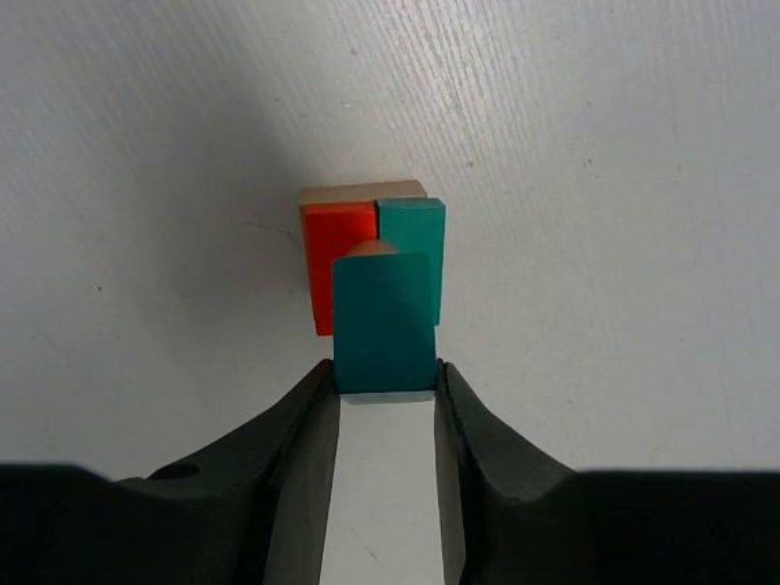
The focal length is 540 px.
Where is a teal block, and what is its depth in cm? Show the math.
Pixel: (385, 331)
Edges: (380, 256), (386, 391)
Size in the image = sqrt((386 - 380)^2 + (391 - 256)^2) = 135 px
Real size ≈ 3.4 cm
Distance = focal length * real size / size in the image = 540 * 3.4 / 135 = 13.6 cm
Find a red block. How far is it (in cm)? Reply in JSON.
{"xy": [335, 227], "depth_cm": 19.5}
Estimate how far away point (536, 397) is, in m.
0.289
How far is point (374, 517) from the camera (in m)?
0.310
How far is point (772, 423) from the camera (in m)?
0.325
